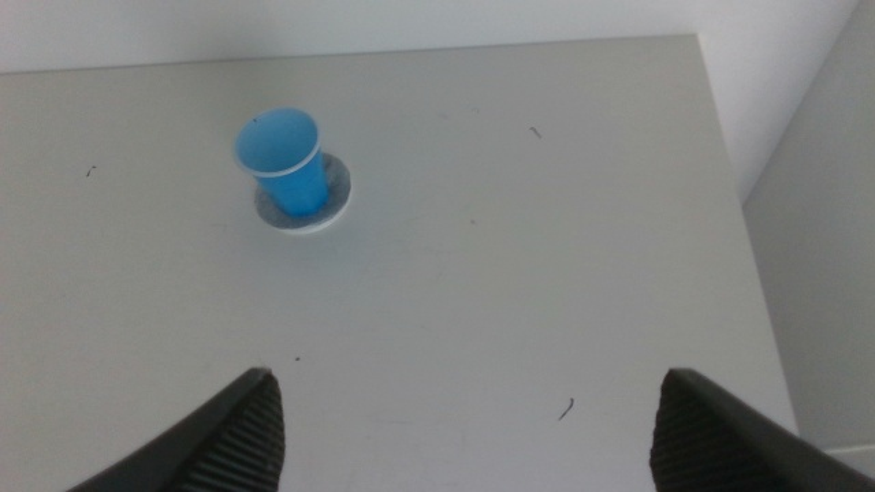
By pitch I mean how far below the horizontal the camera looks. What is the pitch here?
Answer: 58 degrees
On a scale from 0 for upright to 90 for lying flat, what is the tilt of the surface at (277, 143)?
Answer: 82 degrees
